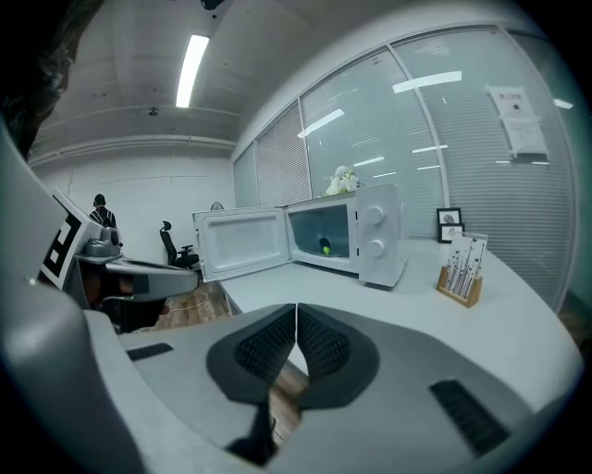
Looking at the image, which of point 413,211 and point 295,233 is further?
point 413,211

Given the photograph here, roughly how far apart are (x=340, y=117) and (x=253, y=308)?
144.7 cm

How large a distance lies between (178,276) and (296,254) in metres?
0.486

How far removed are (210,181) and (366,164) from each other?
9.900ft

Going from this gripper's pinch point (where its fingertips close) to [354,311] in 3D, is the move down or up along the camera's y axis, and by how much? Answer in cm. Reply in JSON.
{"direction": "down", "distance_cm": 10.0}

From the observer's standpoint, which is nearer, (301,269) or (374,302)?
(374,302)

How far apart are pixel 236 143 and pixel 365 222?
329.9 cm

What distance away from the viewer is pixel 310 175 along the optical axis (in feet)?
4.353

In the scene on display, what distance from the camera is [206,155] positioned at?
2.565 metres

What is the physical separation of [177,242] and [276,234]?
282.2 cm

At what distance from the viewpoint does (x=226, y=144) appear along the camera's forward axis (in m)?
2.501

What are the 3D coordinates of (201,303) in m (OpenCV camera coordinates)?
(-1.240, 0.885, 1.516)

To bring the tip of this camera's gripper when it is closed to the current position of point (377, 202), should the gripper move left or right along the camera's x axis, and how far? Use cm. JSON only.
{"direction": "right", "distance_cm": 19.1}

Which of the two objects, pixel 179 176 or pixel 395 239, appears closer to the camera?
pixel 395 239

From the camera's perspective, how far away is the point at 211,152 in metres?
2.619

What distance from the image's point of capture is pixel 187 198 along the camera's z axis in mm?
2385

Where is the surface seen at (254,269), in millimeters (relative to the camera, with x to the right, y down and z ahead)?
(-162, 135, 526)

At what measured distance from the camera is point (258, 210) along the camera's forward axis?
52.8cm

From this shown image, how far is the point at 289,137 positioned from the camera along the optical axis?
1452 millimetres

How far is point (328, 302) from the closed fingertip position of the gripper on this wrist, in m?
0.227

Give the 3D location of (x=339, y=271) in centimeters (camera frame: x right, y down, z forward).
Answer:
(14.7, 12.5, 46.2)

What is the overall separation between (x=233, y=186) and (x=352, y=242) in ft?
10.522

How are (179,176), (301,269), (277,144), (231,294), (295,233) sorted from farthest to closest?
(179,176) > (277,144) > (295,233) > (301,269) > (231,294)

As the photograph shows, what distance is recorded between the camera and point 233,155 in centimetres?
269.6

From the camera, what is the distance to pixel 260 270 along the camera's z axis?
0.549 m

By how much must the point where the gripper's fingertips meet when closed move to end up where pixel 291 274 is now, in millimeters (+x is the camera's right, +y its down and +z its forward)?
(-9, 86, 378)

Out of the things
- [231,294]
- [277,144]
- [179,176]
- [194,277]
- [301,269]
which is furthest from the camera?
[179,176]
